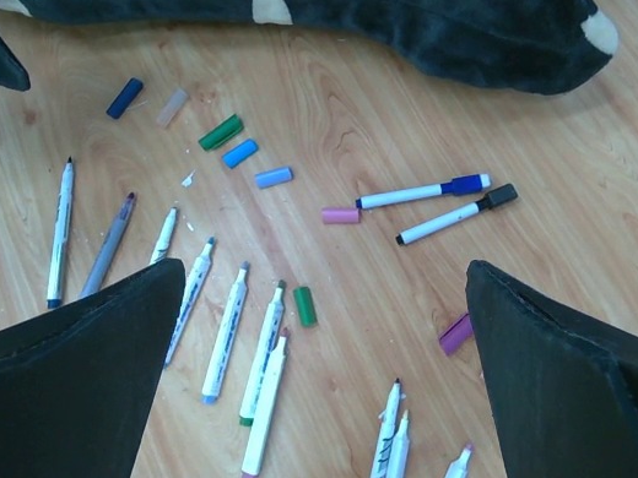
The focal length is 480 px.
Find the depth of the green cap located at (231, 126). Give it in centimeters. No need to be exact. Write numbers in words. Forty-two centimetres.
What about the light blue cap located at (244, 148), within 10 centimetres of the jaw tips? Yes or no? No.
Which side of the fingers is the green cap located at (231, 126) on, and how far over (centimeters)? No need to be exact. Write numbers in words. Left by nine centimetres.
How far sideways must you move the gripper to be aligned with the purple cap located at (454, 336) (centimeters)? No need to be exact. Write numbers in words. Right by nine centimetres.
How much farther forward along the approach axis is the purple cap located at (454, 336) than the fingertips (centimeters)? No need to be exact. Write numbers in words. Eight centimetres.
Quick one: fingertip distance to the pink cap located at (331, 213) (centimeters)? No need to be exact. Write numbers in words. Twenty-five centimetres.
